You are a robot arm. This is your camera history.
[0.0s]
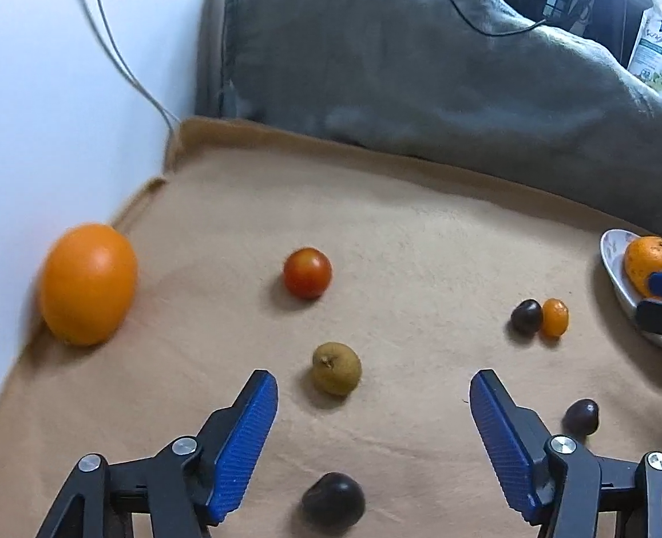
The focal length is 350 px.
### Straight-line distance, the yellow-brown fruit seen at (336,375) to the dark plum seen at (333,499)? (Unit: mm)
61 mm

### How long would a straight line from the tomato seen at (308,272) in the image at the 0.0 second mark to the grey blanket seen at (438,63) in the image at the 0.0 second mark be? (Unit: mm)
225 mm

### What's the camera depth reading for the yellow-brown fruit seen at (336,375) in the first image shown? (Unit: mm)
166 mm

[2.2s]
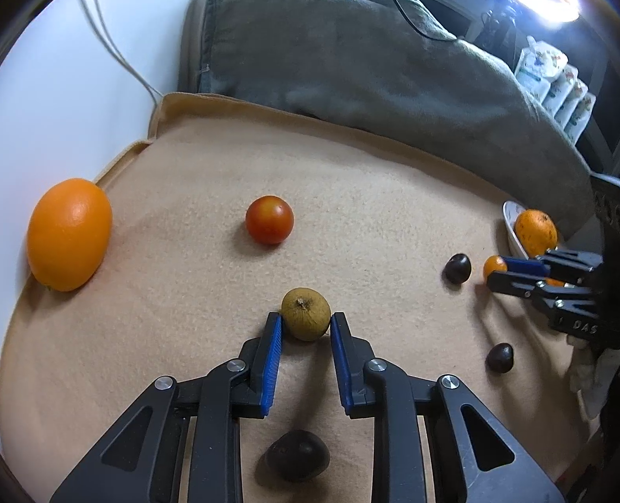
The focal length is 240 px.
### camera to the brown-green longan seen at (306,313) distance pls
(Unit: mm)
112 mm

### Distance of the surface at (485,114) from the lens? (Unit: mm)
207 mm

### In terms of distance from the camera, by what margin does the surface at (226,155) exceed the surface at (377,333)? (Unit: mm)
72 mm

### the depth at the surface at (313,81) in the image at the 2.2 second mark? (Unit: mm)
229 mm

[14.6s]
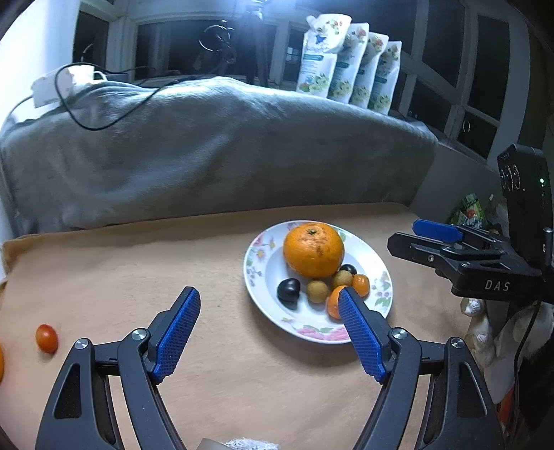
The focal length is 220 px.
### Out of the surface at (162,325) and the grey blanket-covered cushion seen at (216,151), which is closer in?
the surface at (162,325)

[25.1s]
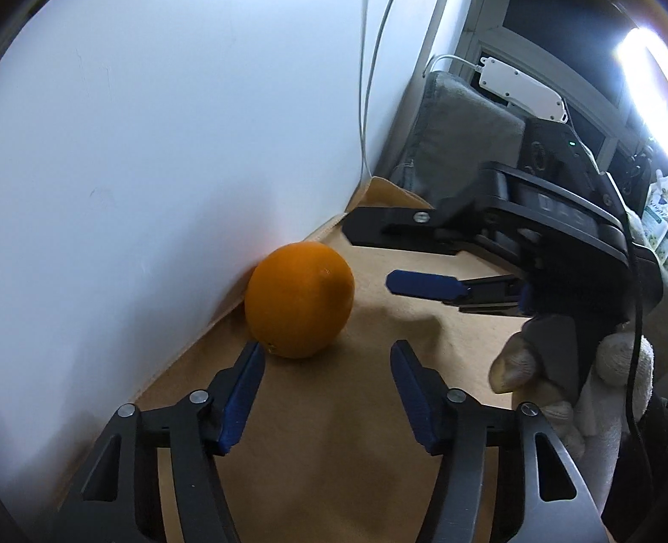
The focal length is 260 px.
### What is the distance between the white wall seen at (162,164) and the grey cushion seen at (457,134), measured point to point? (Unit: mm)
318 mm

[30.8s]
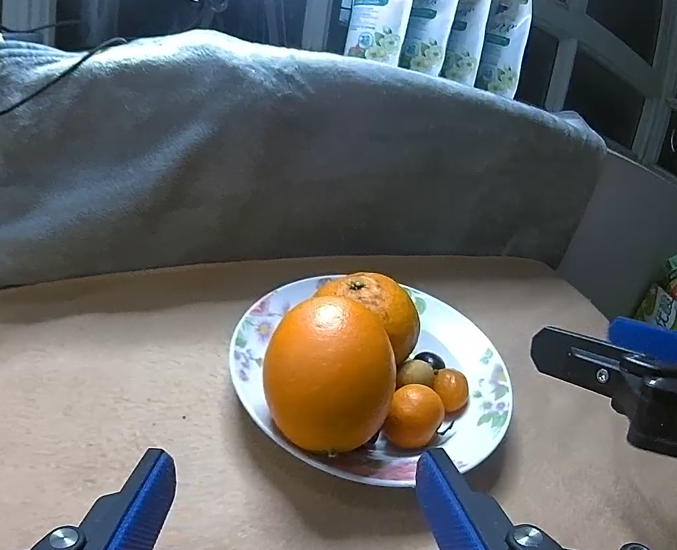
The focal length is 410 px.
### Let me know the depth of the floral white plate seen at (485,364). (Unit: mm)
268 mm

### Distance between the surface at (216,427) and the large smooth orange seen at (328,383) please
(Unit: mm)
89 mm

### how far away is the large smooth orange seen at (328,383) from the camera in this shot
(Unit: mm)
170 mm

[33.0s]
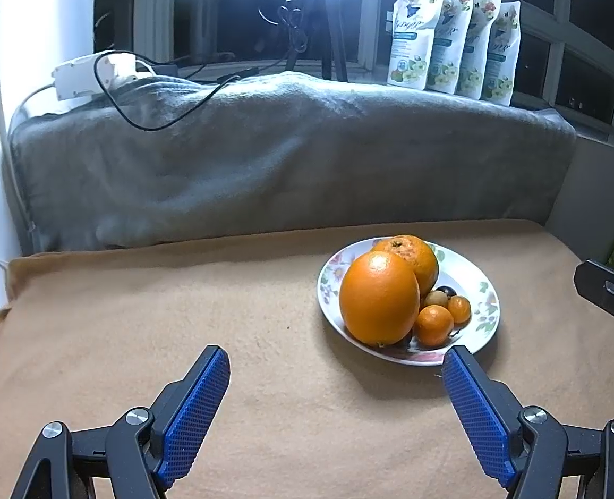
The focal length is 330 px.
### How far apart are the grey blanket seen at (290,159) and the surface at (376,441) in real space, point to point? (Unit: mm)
283 mm

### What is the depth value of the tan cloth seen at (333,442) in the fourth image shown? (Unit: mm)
120 mm

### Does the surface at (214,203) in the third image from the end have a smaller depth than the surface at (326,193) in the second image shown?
yes

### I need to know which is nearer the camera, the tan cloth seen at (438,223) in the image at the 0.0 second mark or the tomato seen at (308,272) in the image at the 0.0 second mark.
the tomato

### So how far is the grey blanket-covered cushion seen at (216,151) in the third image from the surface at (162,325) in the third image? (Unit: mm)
216 mm

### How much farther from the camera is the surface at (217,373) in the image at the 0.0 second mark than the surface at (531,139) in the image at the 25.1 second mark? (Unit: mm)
71 mm

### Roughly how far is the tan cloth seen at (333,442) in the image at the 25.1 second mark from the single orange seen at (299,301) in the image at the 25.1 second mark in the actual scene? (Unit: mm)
79 mm

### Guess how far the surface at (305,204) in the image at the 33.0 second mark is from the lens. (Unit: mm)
376 mm

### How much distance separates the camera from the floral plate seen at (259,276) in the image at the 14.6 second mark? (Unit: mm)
237 mm

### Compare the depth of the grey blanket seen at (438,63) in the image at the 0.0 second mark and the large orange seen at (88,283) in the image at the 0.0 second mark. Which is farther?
the grey blanket

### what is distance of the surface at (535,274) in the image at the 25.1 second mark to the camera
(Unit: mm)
102 mm

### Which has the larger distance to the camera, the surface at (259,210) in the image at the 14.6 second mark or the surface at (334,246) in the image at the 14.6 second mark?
the surface at (259,210) in the image at the 14.6 second mark

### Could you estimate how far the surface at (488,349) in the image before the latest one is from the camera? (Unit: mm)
277 mm

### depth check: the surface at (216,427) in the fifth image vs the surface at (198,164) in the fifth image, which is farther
the surface at (198,164) in the fifth image

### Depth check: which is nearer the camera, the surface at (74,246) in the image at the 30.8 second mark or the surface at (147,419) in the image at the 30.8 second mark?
the surface at (147,419) in the image at the 30.8 second mark

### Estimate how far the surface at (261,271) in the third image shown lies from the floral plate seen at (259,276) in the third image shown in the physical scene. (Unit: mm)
8 mm

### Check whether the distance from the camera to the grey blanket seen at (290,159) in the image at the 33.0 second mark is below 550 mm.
yes

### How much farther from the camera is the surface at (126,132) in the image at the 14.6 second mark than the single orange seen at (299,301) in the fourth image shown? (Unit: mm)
65 mm

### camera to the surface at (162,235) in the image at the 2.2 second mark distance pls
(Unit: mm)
142 mm

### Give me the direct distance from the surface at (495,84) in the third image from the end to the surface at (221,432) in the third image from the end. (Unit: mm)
429 mm

